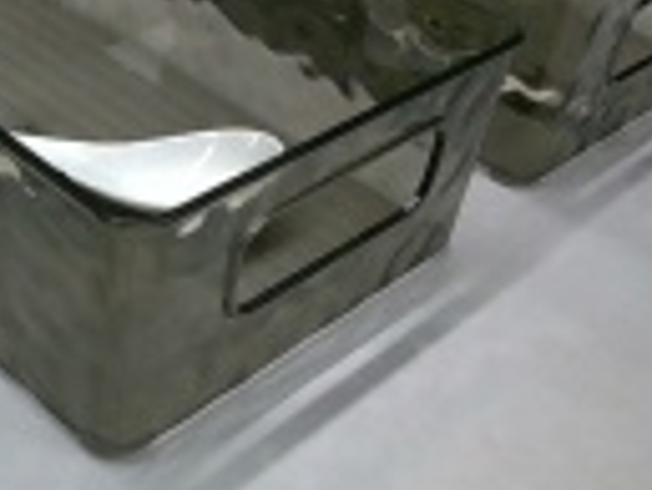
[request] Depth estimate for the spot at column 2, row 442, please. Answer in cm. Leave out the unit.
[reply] 26.6
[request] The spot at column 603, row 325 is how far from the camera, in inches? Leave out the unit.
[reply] 13.6
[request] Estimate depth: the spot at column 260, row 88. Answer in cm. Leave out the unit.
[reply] 39.5
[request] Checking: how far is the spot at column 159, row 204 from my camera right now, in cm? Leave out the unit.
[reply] 32.8
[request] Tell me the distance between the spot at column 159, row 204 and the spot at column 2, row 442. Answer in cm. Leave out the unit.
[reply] 9.2
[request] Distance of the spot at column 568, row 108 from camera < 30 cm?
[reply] no
